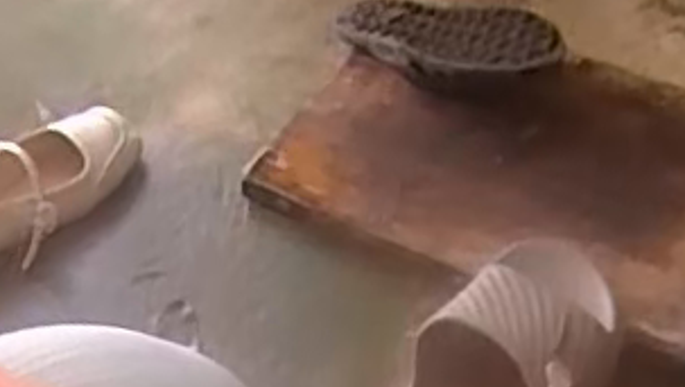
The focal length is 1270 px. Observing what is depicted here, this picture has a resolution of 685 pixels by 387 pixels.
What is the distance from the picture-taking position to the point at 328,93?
1.01m

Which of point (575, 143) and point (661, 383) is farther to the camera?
point (575, 143)

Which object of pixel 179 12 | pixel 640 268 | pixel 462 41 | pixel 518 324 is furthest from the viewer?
pixel 179 12

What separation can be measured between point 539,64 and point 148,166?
0.31 meters

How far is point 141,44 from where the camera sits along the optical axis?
1091 mm

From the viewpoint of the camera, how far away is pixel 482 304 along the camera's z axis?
0.83 meters

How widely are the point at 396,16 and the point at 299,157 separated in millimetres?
154

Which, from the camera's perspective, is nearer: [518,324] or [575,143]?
[518,324]

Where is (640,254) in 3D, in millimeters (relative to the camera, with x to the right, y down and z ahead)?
(211, 44, 921)

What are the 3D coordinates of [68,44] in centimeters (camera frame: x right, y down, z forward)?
(-23.7, -13.0, 109.4)

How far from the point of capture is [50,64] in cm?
108.7

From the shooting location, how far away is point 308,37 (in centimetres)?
104.1

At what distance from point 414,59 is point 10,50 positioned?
35.3 cm

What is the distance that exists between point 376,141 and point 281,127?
7.9cm

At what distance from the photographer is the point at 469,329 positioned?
0.82 m

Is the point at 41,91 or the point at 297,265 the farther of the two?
the point at 41,91

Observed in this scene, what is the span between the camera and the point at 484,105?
99.4 centimetres

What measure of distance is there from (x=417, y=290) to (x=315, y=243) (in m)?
0.09

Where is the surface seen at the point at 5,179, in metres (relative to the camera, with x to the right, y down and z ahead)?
(-0.246, -0.010, 0.913)

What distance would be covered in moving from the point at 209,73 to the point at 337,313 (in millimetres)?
260

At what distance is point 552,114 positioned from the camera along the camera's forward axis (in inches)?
39.29

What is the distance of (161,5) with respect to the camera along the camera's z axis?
110.5 centimetres

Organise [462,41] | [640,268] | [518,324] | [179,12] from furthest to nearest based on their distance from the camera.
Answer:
[179,12]
[462,41]
[640,268]
[518,324]
